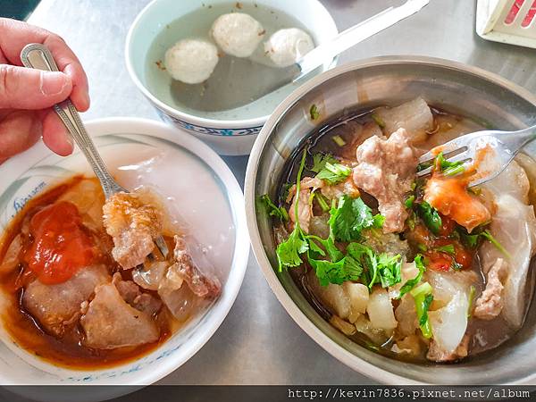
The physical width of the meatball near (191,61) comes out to 3 cm.
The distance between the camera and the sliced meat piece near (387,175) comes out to 37 cm.
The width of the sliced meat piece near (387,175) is 3 cm.
